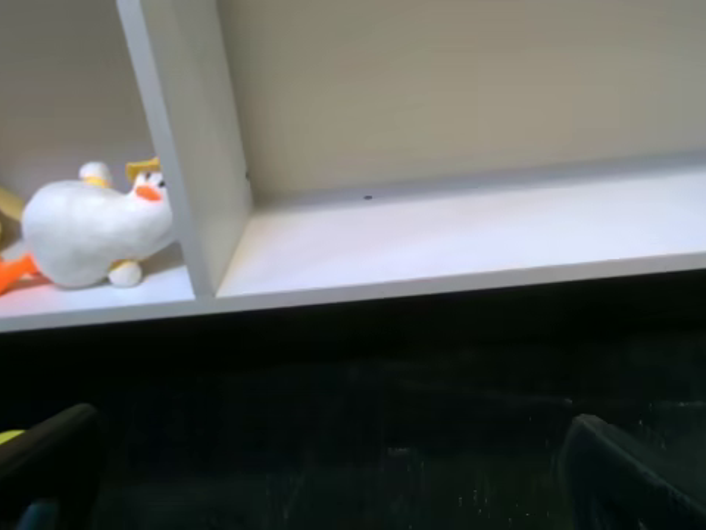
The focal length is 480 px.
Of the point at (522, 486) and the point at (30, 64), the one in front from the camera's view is the point at (522, 486).
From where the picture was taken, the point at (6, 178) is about 0.44 m away.
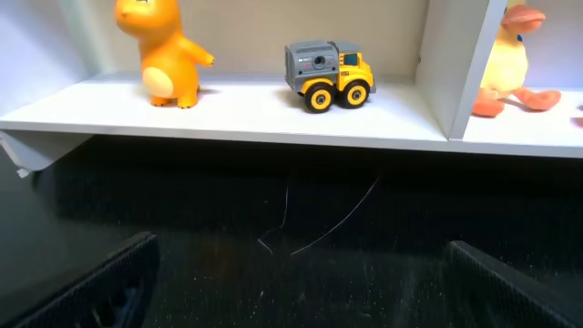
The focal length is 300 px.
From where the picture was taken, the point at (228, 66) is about 0.48 m away.
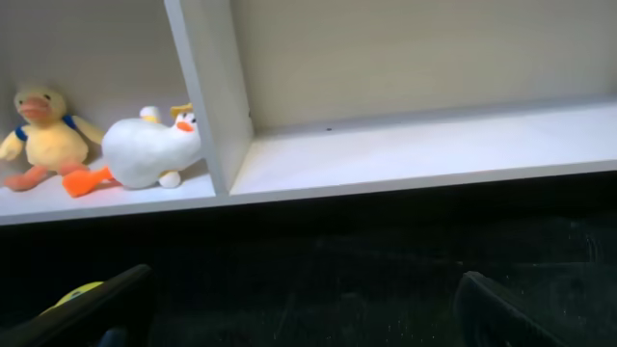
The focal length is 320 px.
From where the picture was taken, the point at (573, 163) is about 0.30 m away.
